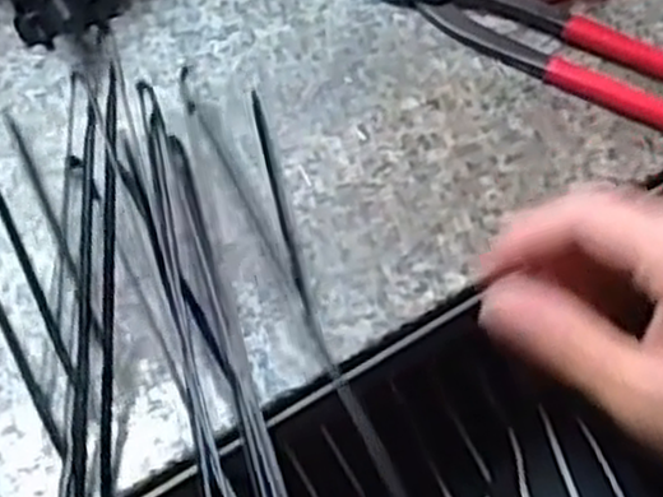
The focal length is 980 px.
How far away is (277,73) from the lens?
1.512 ft

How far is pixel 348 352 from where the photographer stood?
1.322ft

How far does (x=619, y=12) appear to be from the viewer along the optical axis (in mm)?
482

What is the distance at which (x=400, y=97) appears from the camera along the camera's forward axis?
0.46 metres

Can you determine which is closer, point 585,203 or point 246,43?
point 585,203

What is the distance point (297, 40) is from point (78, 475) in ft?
0.73

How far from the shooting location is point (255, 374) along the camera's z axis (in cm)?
39.9

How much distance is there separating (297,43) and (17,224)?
0.16 metres

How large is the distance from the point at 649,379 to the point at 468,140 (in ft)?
0.56

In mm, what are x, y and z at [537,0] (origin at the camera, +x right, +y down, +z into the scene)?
(98, -119, 463)

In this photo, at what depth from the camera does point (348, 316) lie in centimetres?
41.0

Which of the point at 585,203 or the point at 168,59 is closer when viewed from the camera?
the point at 585,203

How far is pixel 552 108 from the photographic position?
1.495 feet

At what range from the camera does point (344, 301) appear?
0.41 m

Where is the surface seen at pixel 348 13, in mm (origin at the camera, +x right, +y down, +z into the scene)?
(8, -116, 476)

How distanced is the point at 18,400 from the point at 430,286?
0.563ft

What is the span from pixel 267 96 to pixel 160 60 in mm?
56

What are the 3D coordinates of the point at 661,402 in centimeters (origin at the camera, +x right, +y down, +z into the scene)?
(9.6, 4.4, 30.1)

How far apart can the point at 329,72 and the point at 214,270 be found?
0.377 ft

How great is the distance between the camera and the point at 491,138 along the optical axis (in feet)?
1.47
